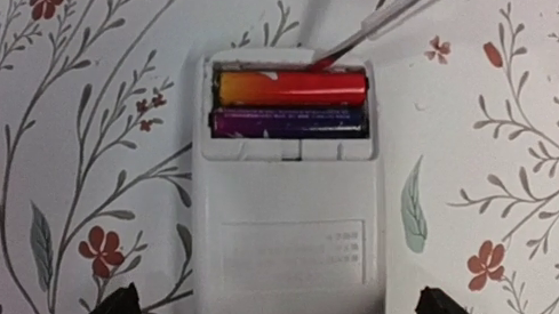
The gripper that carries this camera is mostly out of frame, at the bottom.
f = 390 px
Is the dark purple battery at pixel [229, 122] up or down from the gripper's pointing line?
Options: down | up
up
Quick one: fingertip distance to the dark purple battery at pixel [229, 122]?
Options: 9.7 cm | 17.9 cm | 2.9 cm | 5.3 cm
5.3 cm
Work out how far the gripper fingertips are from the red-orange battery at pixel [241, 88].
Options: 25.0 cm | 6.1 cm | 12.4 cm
6.1 cm
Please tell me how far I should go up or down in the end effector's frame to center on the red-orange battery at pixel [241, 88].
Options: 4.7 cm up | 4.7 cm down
4.7 cm up
